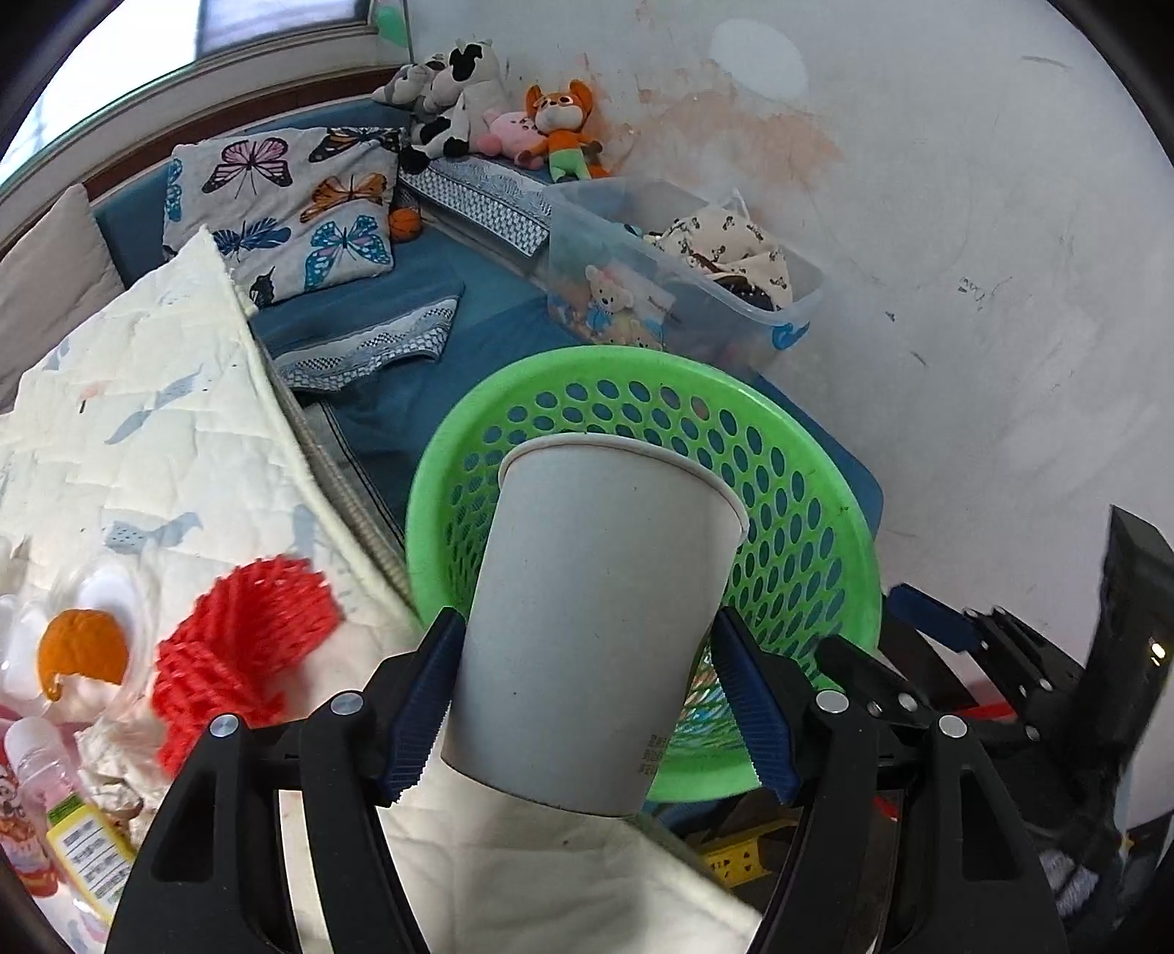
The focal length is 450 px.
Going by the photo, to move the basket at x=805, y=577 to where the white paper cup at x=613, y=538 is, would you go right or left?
left
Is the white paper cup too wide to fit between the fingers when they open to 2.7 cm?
Yes.
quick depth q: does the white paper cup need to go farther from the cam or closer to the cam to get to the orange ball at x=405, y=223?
farther
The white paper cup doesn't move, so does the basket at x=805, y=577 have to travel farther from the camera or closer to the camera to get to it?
closer
